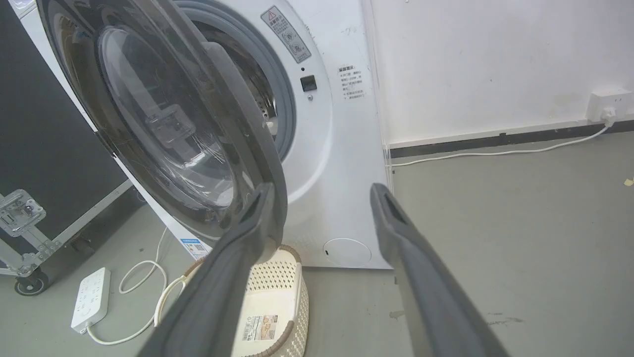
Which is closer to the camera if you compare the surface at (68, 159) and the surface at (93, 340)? The surface at (93, 340).
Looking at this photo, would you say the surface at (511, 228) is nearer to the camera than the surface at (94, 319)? Yep.
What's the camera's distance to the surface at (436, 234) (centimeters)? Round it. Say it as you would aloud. Sixty-five centimetres.
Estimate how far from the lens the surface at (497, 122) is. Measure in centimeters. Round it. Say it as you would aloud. Eighty-two centimetres.
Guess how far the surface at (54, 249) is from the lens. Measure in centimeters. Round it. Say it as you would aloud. Eighty-six centimetres.
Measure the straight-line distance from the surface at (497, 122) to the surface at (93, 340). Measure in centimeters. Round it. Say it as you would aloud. One hundred forty-five centimetres.
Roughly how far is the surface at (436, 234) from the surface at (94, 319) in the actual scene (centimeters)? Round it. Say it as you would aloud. One hundred five centimetres.
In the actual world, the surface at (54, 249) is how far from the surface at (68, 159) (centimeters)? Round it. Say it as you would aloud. Thirty-five centimetres.
